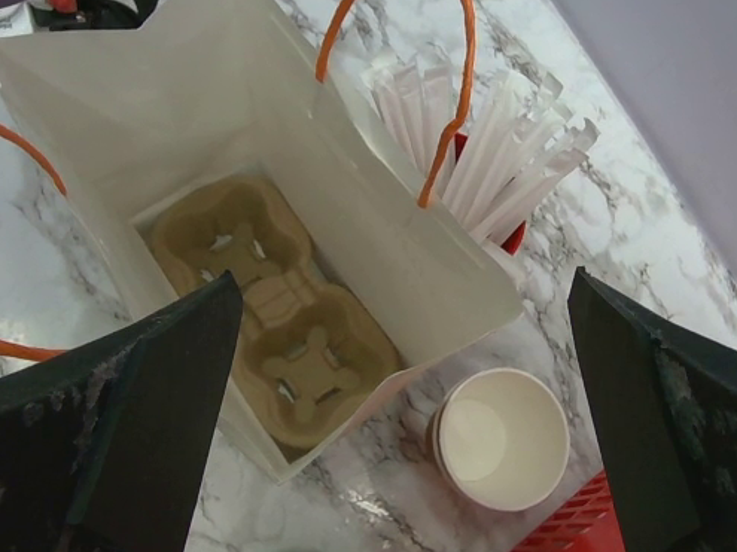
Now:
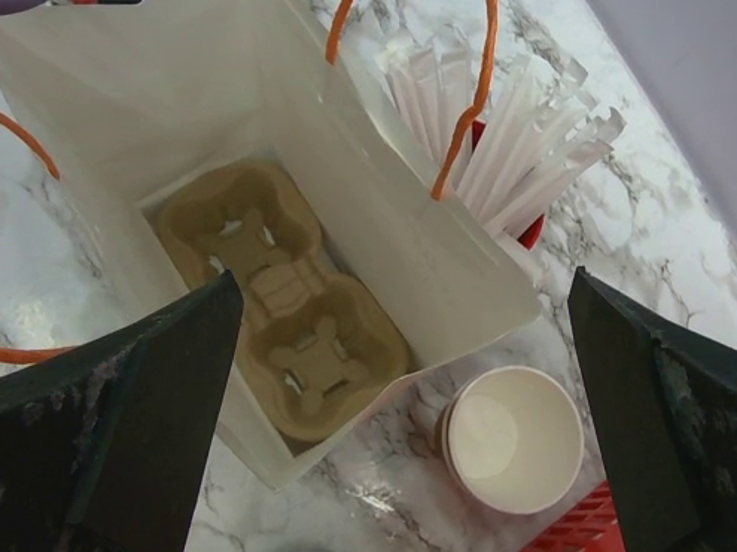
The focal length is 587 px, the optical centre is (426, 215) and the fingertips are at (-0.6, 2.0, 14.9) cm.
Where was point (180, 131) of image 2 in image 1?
[174, 148]
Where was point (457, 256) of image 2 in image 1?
[444, 261]
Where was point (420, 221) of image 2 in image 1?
[407, 229]
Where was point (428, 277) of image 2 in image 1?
[416, 283]
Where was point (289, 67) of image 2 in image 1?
[280, 85]
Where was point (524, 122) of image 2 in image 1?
[504, 134]
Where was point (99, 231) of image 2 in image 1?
[102, 242]
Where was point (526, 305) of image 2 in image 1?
[509, 308]
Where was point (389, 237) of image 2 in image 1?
[378, 245]
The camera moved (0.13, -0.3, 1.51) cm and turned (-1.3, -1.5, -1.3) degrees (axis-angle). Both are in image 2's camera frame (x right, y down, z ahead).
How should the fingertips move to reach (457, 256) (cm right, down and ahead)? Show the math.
Match in image 1: (444, 261)
Lens distortion: small
Without the rotation = (444, 261) rotated by (1.3, 1.5, 1.3) degrees = (458, 248)
Disparity in y = 248 − 256 = -8 px, too small to triangulate
Estimated depth ≈ 25.8 cm
Right of the camera = (x − centre x) × depth / focal length = (457 − 426) × 25.8 / 587 = 1.4 cm
Down from the camera = (y − centre y) × depth / focal length = (256 − 215) × 25.8 / 587 = 1.8 cm
Offset = (right, down, depth) − fingertips = (1.4, 1.8, 25.8) − (-0.6, 2.0, 14.9) = (2.0, -0.2, 10.9) cm
Would the fingertips close on that exact spot? no
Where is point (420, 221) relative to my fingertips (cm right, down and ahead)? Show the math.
Match in image 1: (407, 229)
Lens distortion: small
Without the rotation = (407, 229) rotated by (1.3, 1.5, 1.3) degrees = (422, 215)
Disparity in y = 215 − 221 = -6 px, too small to triangulate
Estimated depth ≈ 26.9 cm
Right of the camera = (x − centre x) × depth / focal length = (420 − 426) × 26.9 / 587 = -0.3 cm
Down from the camera = (y − centre y) × depth / focal length = (221 − 215) × 26.9 / 587 = 0.3 cm
Offset = (right, down, depth) − fingertips = (-0.3, 0.3, 26.9) − (-0.6, 2.0, 14.9) = (0.3, -1.7, 12.0) cm
Would the fingertips close on that exact spot? no
